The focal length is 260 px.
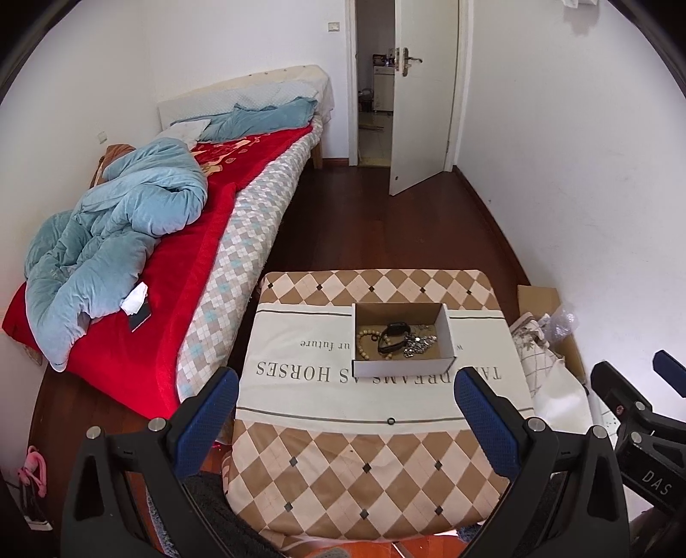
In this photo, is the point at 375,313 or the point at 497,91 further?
the point at 497,91

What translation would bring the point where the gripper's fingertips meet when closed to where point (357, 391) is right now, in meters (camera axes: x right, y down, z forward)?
(0.023, 0.146, 0.324)

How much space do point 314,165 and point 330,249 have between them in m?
1.157

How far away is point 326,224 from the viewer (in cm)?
156.7

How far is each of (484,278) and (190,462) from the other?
0.713 metres

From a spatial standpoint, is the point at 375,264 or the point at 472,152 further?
the point at 472,152

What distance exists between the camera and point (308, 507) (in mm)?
313

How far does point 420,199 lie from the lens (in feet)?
5.812

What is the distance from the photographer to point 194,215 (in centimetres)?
69.5

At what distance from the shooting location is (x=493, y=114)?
123.8cm

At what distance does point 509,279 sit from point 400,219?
76.5cm

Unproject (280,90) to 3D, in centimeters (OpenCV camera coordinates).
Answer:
(-50.2, -155.2, 155.3)

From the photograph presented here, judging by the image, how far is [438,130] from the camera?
5.680ft

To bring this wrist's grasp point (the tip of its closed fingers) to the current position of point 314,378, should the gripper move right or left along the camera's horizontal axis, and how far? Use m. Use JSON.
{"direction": "left", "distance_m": 0.058}

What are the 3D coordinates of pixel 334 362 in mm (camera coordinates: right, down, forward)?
(-20, 137, 493)

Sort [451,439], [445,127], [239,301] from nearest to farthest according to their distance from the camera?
[451,439], [239,301], [445,127]

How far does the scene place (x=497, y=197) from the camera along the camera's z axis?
141.0cm

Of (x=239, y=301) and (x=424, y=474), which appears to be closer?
(x=424, y=474)

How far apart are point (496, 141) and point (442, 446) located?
5.699 feet

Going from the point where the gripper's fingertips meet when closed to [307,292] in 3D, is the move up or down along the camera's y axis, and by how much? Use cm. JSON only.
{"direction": "up", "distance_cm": 3.2}

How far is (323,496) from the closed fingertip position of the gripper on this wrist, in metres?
0.354

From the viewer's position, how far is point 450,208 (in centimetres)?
169.8

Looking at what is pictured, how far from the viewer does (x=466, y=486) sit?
31.8 cm

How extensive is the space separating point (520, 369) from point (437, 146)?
1.991 m

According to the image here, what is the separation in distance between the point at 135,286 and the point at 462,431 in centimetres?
85.3

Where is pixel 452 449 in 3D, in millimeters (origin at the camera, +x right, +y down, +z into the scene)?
(186, 274, 368)

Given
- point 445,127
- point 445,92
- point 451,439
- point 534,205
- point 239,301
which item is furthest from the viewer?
point 445,127
